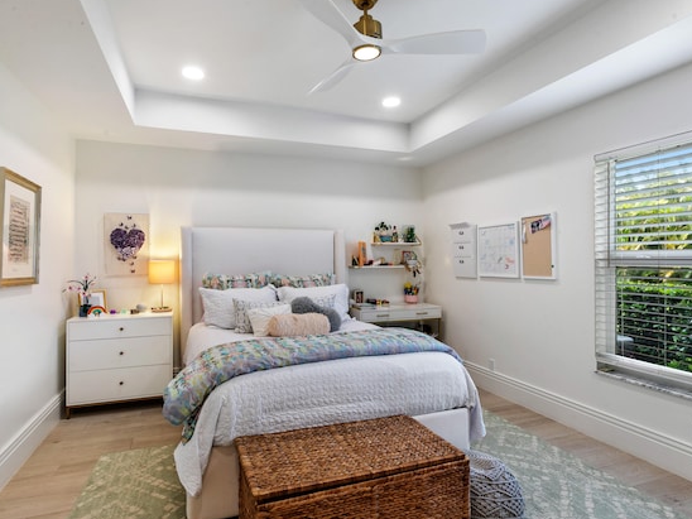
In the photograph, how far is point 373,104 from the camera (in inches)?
147

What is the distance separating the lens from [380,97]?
3614 millimetres

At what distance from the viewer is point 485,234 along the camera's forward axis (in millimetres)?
4001

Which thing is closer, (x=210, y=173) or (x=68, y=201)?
(x=68, y=201)

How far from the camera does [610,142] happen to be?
2.89 meters

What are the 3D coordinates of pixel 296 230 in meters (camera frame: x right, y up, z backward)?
(-0.54, 0.31, -4.27)

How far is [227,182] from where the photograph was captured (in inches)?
164

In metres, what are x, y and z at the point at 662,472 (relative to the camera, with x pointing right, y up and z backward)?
(1.88, -1.28, -2.51)

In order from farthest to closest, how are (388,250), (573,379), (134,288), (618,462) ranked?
(388,250) > (134,288) > (573,379) > (618,462)

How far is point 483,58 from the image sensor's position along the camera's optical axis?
2.99m

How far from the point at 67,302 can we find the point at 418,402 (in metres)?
3.12

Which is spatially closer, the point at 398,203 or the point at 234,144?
the point at 234,144

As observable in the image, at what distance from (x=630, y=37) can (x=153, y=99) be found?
11.0ft

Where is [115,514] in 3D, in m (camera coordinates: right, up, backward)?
(-1.17, -1.29, -1.96)

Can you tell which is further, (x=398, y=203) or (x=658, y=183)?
(x=398, y=203)

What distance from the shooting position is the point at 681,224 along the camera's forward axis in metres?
2.53

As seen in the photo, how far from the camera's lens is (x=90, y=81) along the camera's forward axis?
2493 millimetres

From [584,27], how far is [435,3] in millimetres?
925

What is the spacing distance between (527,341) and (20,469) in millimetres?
3817

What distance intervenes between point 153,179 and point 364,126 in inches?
85.9

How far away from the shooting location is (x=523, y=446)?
280 centimetres

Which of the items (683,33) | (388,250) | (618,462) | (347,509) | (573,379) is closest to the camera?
(347,509)

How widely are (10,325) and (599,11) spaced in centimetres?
395
